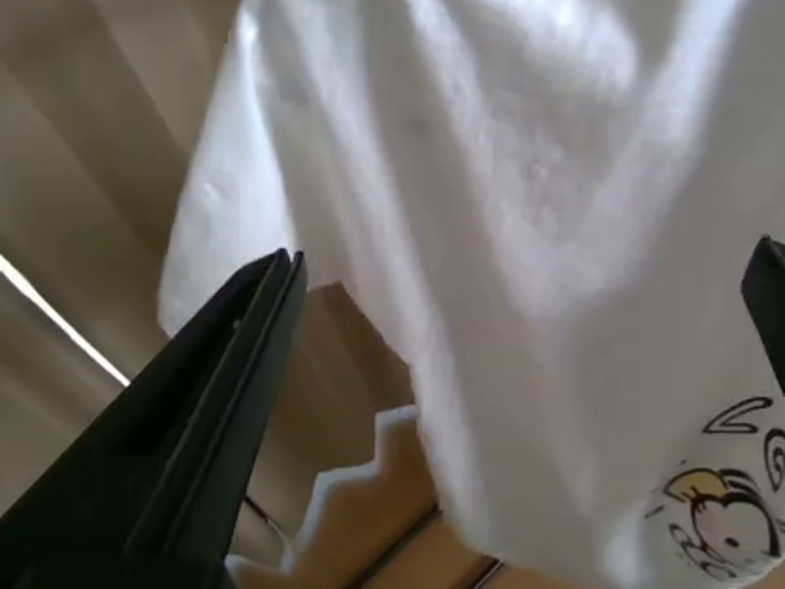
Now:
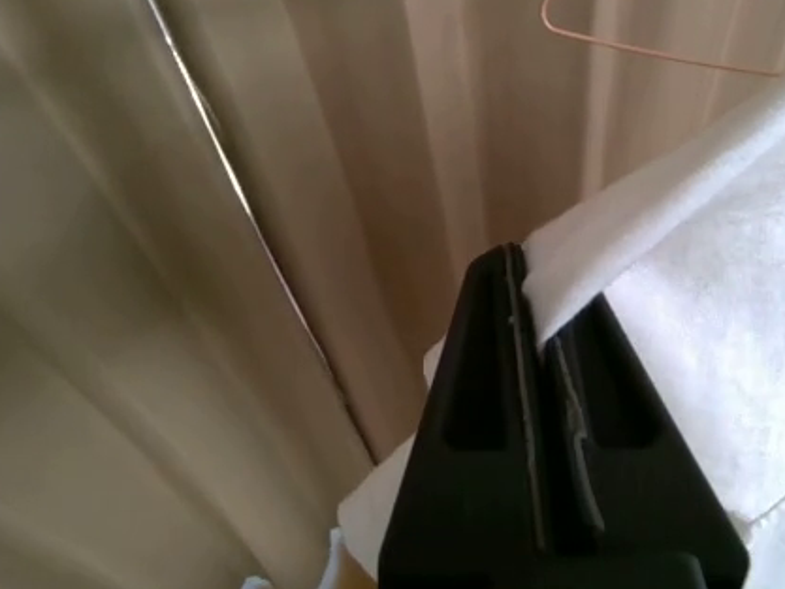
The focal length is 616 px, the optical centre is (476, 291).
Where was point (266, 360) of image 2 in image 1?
[87, 415]
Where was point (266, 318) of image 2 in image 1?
[73, 376]
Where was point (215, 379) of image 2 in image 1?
[36, 443]
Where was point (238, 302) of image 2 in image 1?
[37, 365]
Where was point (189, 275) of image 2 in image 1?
out of view
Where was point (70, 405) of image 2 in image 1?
out of view
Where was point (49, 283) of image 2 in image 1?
out of view
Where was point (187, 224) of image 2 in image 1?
out of view
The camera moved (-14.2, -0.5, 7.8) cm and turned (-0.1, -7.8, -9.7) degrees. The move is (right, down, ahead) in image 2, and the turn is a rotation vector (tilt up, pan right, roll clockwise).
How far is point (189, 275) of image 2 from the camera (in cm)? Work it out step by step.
Match in image 1: out of view, so can't triangulate
Estimated depth ≈ 59.9 cm
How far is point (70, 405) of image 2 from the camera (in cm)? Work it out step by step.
Match in image 1: out of view, so can't triangulate
Estimated depth ≈ 63.0 cm
